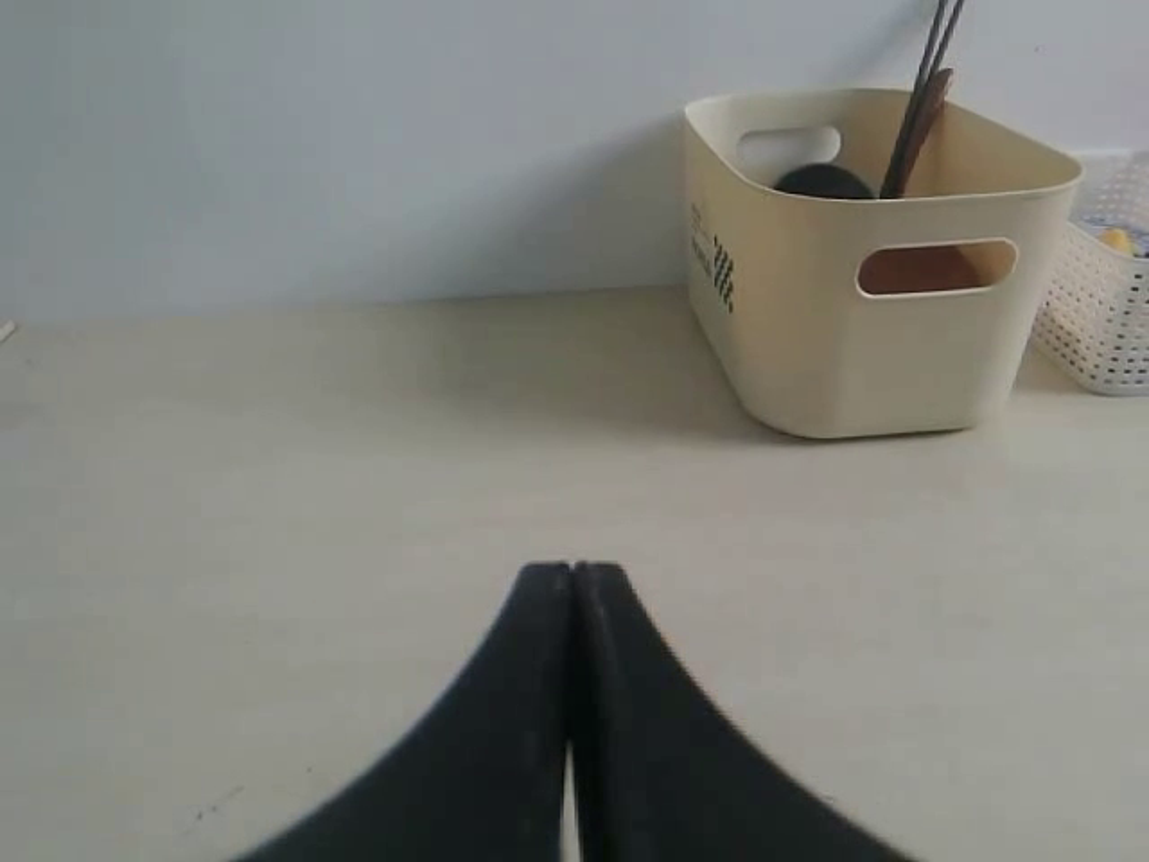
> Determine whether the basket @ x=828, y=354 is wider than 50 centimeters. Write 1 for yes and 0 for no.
0
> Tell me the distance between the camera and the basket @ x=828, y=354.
46.4 centimeters from the camera.
